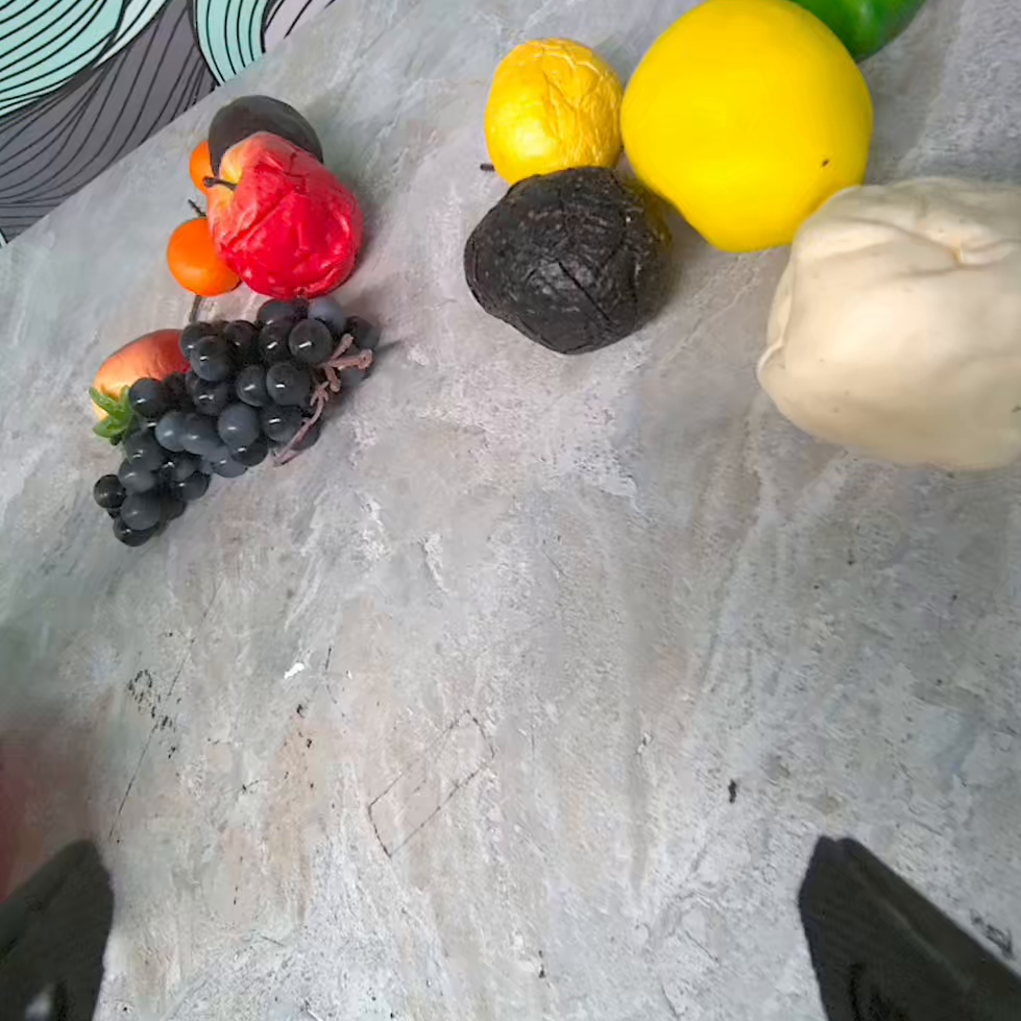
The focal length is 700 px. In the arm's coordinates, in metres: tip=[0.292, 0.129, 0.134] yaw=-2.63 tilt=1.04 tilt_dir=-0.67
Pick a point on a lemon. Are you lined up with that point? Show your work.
Lemon: pixel (749, 98)
Going straight down, the gripper lands at: (705, 861)
Gap right in the image ≈ 0.059 m
Gap up in the image ≈ 0.183 m
Image right, in the arm's axes = (cos(yaw), sin(yaw)) = (cos(-2.63), sin(-2.63)) = (-0.872, -0.490)
Image up, in the arm's axes = (-sin(yaw), cos(yaw)) = (0.490, -0.872)
Move = gap right · image right + gap up · image up = 0.059 · (-0.872, -0.490) + 0.183 · (0.490, -0.872) = (0.038, -0.188) m
Goal = tip + move = (0.292, 0.129) + (0.038, -0.188) = (0.330, -0.059) m
Length of the move = √(0.038² + (-0.188)²) = 0.192 m
Lined up (within 0.02 m)? 0.192 ≥ 0.02, so no
